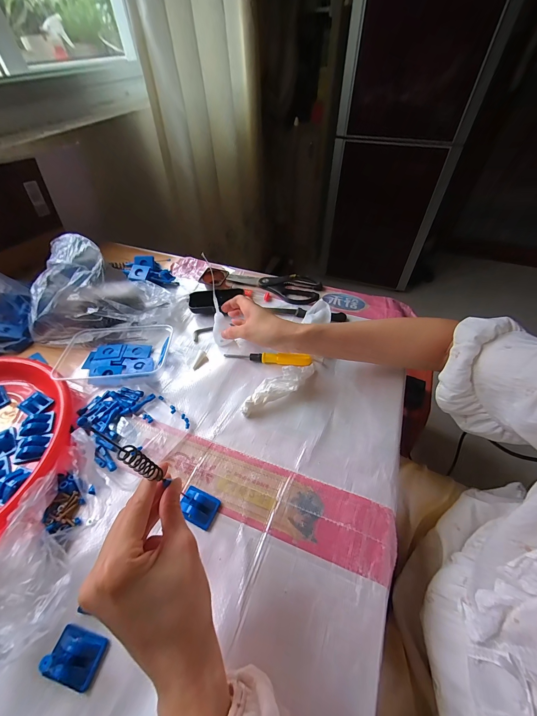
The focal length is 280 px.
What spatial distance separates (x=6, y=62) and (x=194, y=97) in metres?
0.47

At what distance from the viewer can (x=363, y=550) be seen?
0.30 m

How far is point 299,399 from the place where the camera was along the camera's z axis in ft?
1.39

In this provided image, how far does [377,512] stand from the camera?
1.049 ft

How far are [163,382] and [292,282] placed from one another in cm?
34.0

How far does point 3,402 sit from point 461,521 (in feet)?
2.29

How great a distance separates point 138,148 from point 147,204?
160 mm

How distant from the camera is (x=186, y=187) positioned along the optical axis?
3.450 ft

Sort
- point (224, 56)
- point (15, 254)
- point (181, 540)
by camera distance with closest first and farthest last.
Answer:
point (181, 540) < point (15, 254) < point (224, 56)

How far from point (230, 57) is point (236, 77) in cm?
7.3

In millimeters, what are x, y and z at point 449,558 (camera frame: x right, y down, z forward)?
(226, 251, 348)

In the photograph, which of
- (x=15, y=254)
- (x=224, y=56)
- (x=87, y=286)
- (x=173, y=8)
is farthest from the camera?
(x=224, y=56)

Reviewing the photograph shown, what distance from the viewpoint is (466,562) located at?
318mm

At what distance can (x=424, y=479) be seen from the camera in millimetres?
439

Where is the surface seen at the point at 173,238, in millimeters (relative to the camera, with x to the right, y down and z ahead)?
(-382, -478, 1117)

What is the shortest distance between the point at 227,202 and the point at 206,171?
35.3 centimetres

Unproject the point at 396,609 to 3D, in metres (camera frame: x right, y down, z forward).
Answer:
(0.172, 0.339, 0.375)

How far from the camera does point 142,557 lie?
0.631 ft

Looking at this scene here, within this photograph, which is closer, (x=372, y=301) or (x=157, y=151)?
(x=372, y=301)

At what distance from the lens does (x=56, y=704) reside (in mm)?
236

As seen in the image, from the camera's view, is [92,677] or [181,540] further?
[92,677]

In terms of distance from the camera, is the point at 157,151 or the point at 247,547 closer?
the point at 247,547

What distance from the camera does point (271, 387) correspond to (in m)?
0.40
